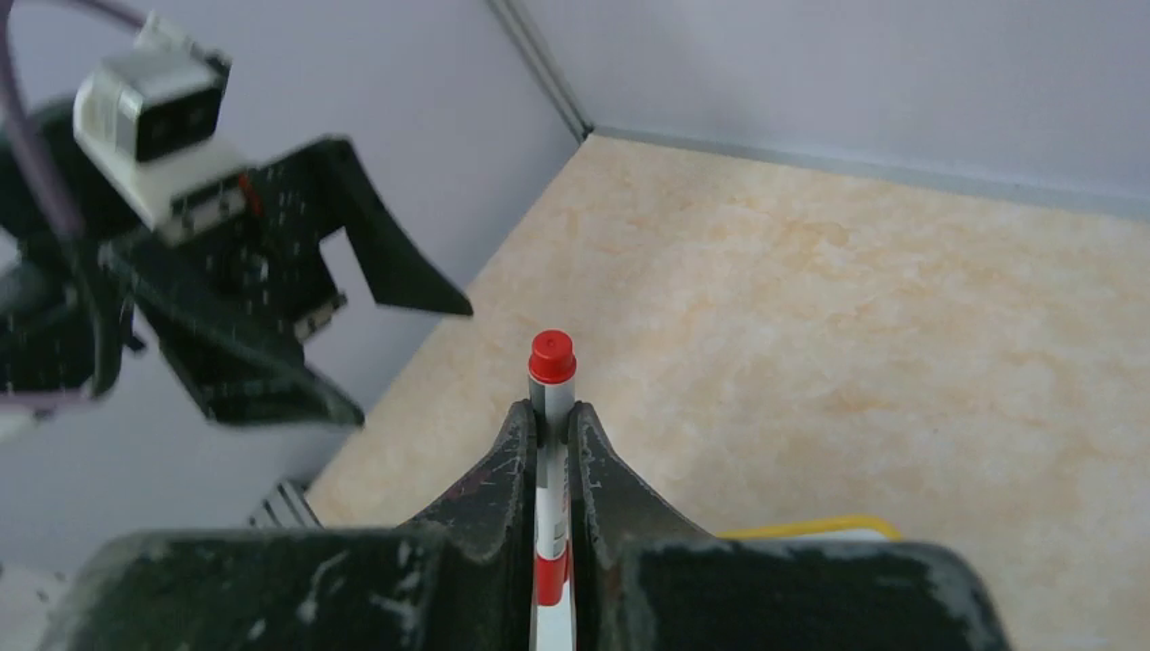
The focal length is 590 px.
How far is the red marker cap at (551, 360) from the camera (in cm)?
12.2
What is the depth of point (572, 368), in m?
0.128
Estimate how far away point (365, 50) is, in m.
0.741
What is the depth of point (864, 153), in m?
0.658
